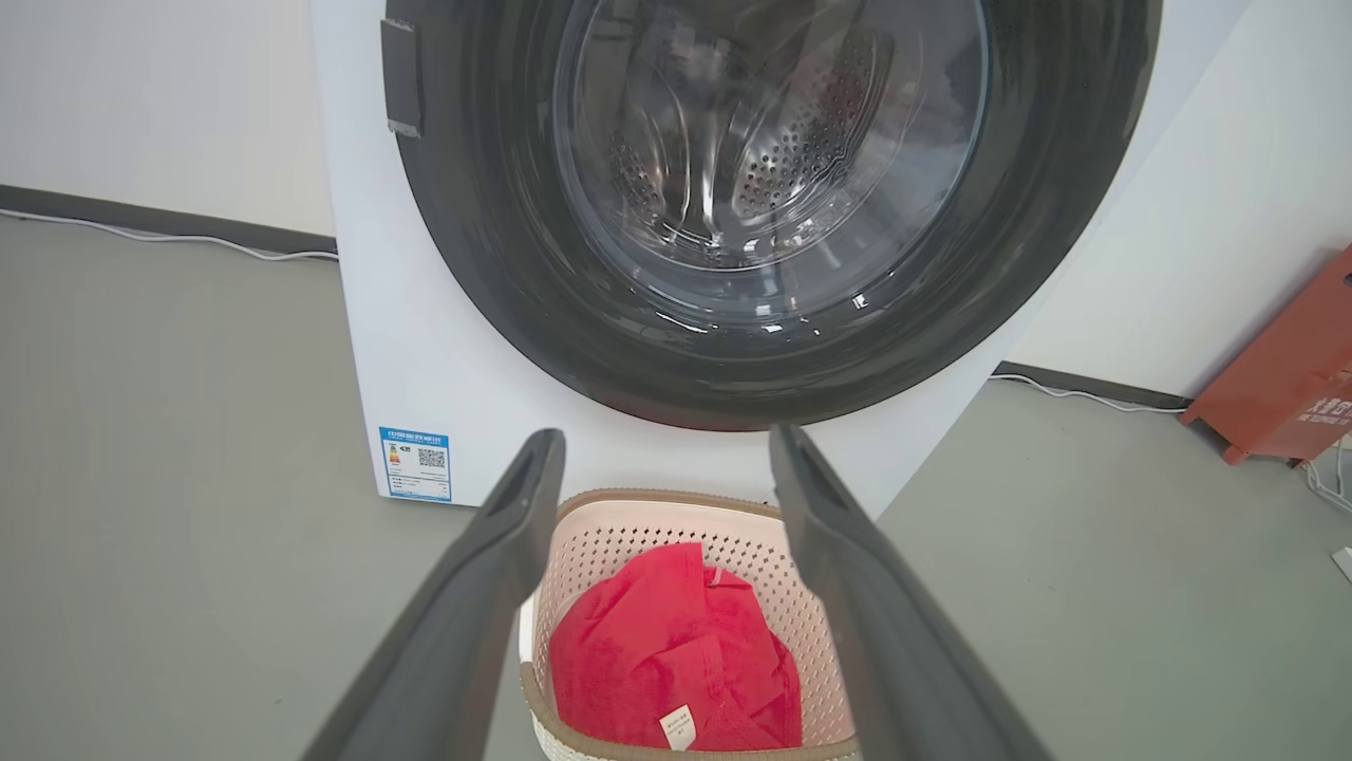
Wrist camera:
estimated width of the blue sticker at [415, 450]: 0.07 meters.
